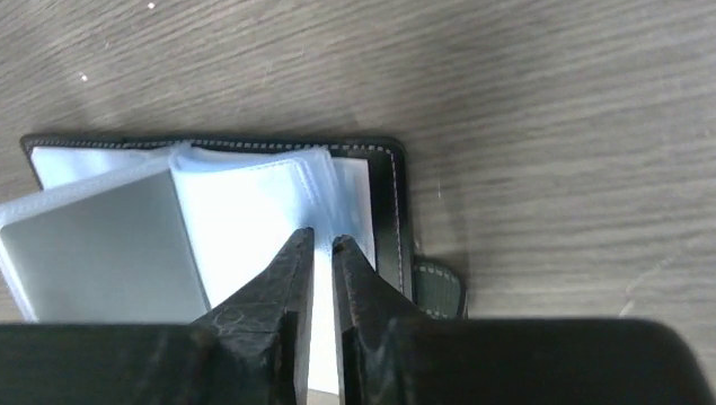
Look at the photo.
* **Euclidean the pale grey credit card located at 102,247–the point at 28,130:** 8.3 cm
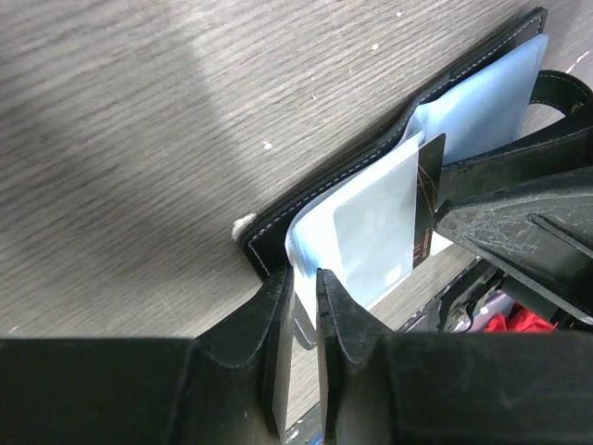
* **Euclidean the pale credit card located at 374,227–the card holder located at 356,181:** 2.9 cm
